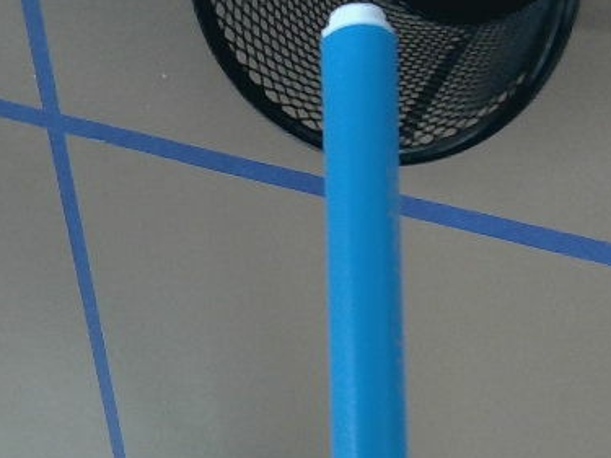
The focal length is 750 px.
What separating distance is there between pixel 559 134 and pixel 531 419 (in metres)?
0.15

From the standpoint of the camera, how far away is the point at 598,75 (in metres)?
0.25

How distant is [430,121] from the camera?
195mm

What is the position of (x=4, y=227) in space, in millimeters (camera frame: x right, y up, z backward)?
(-171, 1, -427)

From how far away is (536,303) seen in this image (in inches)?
12.28

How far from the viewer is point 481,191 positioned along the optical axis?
0.29m

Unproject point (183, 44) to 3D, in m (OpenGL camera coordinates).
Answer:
(-0.050, 0.076, -0.313)

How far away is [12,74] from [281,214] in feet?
0.48

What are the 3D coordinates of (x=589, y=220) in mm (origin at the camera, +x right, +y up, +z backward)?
(107, 3, -283)

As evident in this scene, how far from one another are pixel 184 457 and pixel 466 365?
0.22 meters

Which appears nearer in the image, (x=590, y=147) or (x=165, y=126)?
(x=590, y=147)

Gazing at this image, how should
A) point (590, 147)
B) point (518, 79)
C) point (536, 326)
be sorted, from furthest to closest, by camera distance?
point (536, 326) → point (590, 147) → point (518, 79)

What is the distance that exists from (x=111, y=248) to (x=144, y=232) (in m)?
0.03

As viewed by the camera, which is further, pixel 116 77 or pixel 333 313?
pixel 116 77

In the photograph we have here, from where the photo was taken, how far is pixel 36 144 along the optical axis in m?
0.38

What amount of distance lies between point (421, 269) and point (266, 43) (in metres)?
0.15

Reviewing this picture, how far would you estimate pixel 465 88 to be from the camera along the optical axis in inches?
8.02

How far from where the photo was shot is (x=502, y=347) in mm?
331

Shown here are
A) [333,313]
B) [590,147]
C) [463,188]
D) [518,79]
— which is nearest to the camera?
[333,313]

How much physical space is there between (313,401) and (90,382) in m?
0.16

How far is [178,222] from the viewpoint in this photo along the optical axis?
1.213ft

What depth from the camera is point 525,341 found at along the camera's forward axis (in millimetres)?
324

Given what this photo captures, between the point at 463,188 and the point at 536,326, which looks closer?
the point at 463,188
